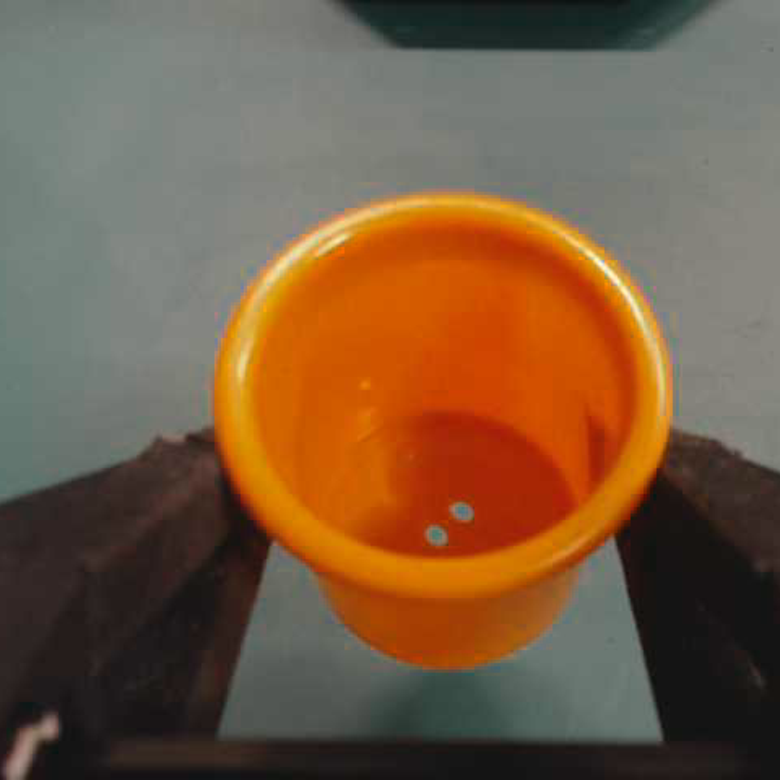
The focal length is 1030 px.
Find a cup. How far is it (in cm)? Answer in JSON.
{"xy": [446, 407], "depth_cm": 15.9}
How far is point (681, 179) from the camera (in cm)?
20.6
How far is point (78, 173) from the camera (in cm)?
21.0
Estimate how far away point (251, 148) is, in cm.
21.1
